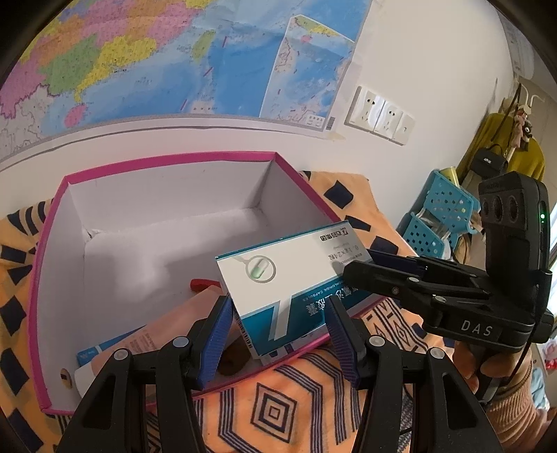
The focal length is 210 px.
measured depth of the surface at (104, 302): 7.0 inches.
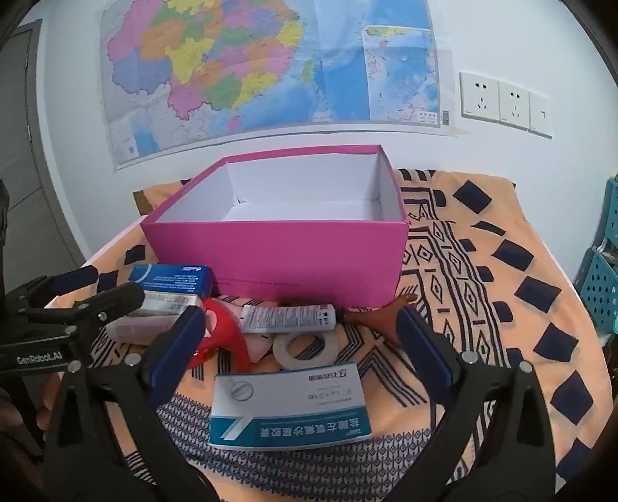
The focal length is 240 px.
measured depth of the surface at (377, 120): 14.6 inches.
